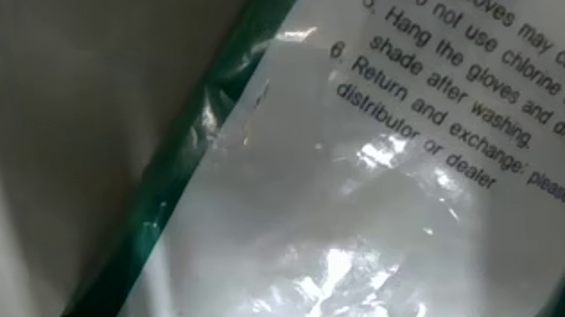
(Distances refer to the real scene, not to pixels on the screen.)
dist point (336, 101) to point (131, 15)?
=> 2.9 cm
How far off is point (131, 15) from whoever took this picture?
=> 8.0 cm
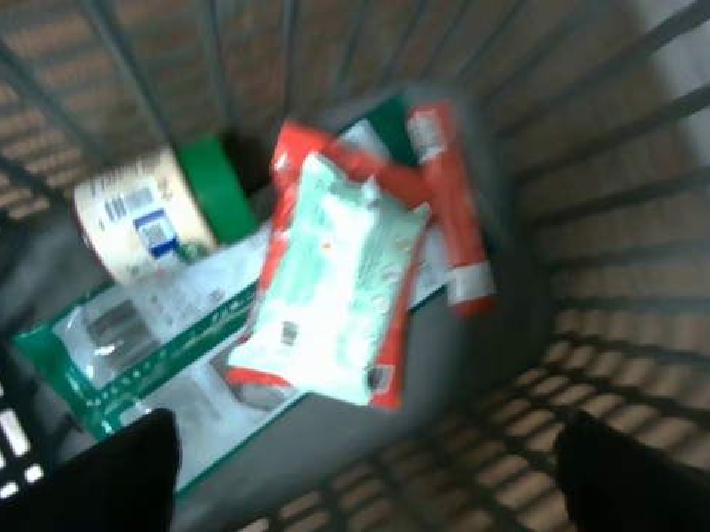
dist point (24, 271) to point (636, 45)?
=> 36.6 cm
How far off is point (182, 483) from whoever took this picture?
=> 30.3 cm
